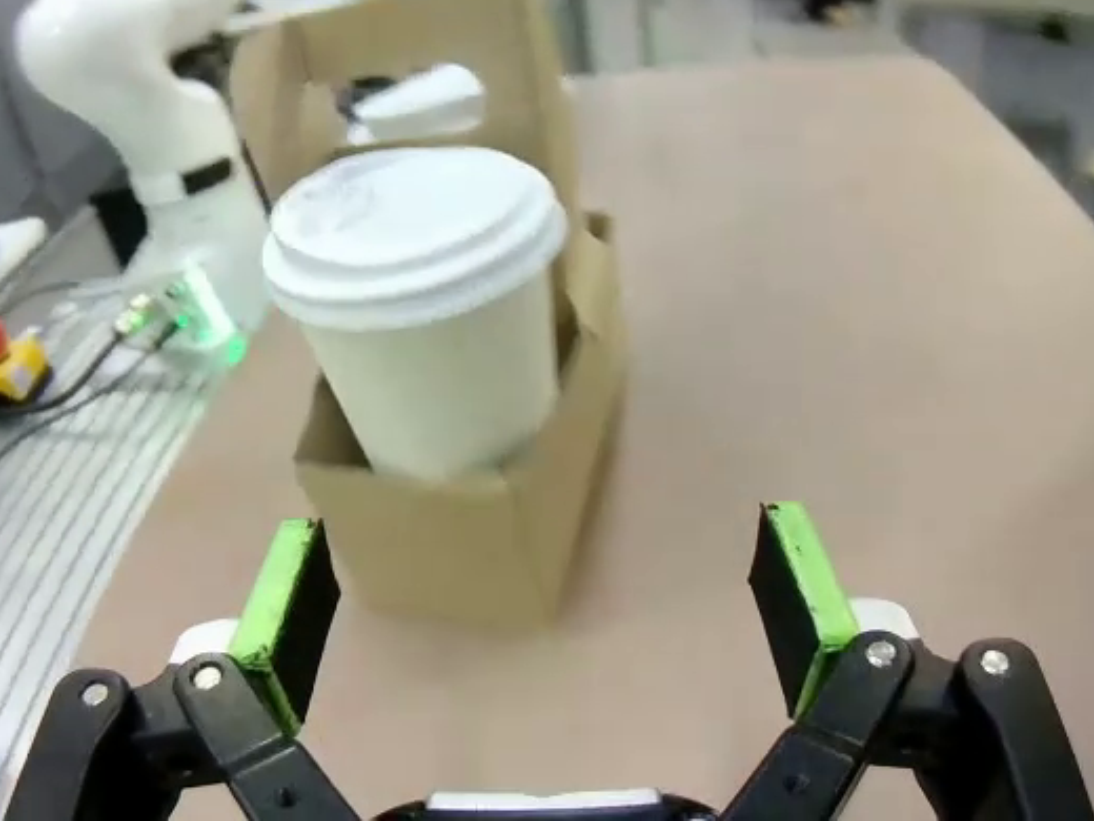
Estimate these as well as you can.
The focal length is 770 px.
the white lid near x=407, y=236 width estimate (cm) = 9.0
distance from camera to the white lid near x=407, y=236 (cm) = 20.8
